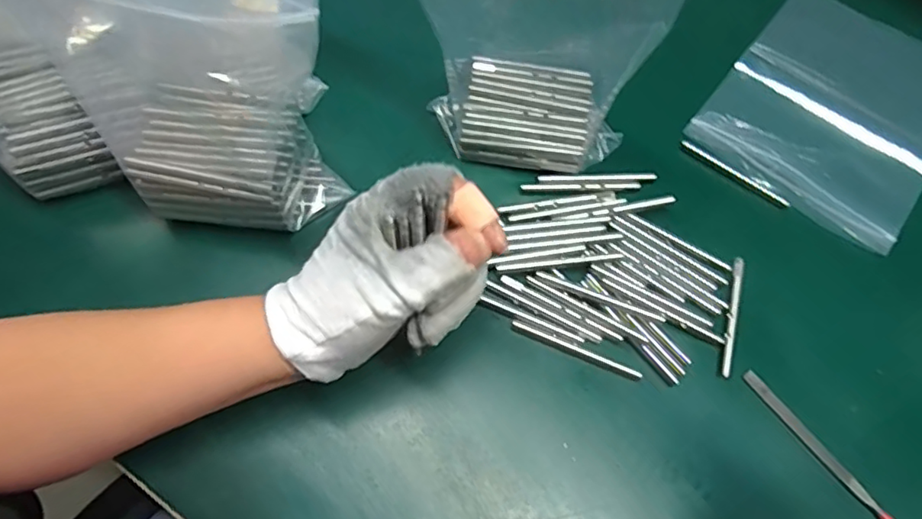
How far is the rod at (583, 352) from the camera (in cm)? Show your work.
Opposite edges: (511, 324), (642, 378)
Actual size ≈ 8.3 cm
Size in pixels = sqrt((642 - 511)^2 + (378 - 324)^2) = 142 px
Focal length ≈ 590 px
Distance = focal length * actual size / size in pixels = 590 * 8.3 / 142 = 34.5 cm
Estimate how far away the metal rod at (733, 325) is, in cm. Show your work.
Opposite edges: (739, 257), (724, 377)
Actual size ≈ 7.3 cm
Size in pixels = sqrt((739 - 724)^2 + (377 - 257)^2) = 121 px
Distance = focal length * actual size / size in pixels = 590 * 7.3 / 121 = 35.6 cm
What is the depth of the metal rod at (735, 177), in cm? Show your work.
Opposite edges: (679, 142), (789, 206)
Actual size ≈ 8.6 cm
Size in pixels = sqrt((789 - 679)^2 + (206 - 142)^2) = 127 px
Distance = focal length * actual size / size in pixels = 590 * 8.6 / 127 = 40.0 cm
